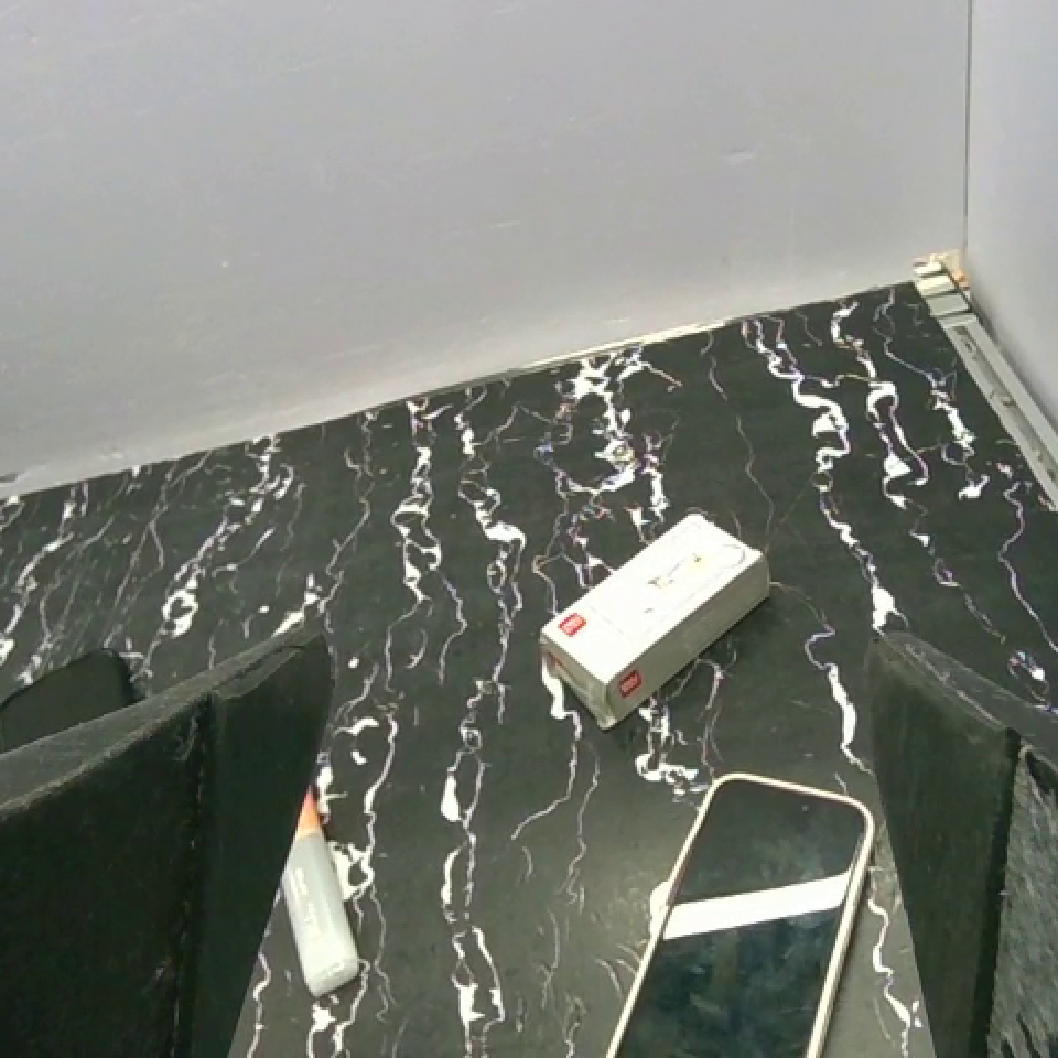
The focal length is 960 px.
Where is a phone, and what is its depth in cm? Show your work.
Pixel: (746, 953)
Edges: (664, 910), (846, 955)
Apparent span = √((846 − 664)² + (955 − 910)²) = 187 px
Actual span ≈ 7.5 cm
Depth = focal length × actual span ÷ apparent span = 960 × 7.5 ÷ 187 = 38.5 cm
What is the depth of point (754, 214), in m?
0.695
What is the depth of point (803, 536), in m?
0.549
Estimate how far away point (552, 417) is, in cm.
68.1
